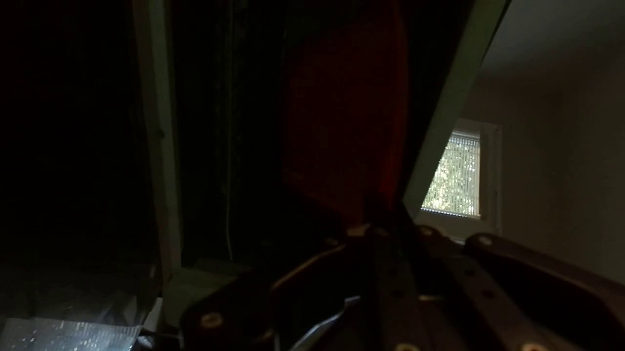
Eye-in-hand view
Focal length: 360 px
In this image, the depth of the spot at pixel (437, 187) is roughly 238.4cm.
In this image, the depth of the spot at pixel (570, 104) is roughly 219.5cm.
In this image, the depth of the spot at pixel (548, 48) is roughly 194.4cm.
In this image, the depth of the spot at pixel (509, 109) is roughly 231.4cm.
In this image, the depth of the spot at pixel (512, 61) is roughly 208.0cm.
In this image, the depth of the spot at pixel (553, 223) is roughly 219.3cm.
